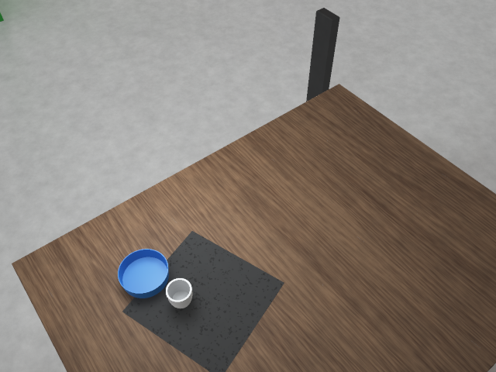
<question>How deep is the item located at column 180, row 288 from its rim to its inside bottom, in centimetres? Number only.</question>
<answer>4</answer>
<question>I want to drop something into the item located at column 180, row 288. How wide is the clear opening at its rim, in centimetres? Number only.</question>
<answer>5</answer>
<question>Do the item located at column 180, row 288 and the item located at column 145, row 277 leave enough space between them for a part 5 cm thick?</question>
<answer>No.</answer>
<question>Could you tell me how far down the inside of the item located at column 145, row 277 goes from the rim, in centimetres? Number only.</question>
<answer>3</answer>
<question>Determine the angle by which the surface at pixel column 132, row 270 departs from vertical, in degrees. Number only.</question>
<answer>90</answer>
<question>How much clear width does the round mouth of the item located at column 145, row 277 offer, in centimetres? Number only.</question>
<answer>12</answer>
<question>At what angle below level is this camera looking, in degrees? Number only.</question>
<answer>51</answer>
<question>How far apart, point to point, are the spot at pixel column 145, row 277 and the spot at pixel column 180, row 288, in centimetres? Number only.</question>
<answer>10</answer>
